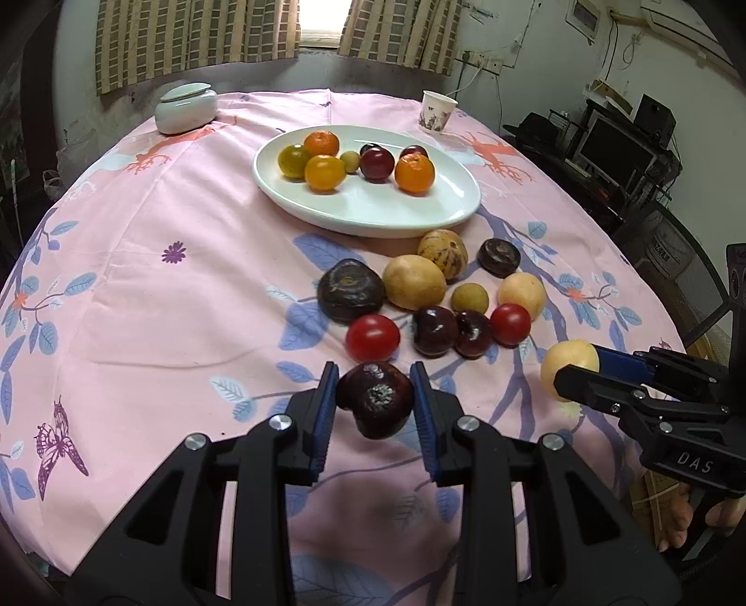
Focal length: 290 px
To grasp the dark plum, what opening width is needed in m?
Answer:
About 0.027 metres.
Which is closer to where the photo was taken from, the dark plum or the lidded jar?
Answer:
The dark plum.
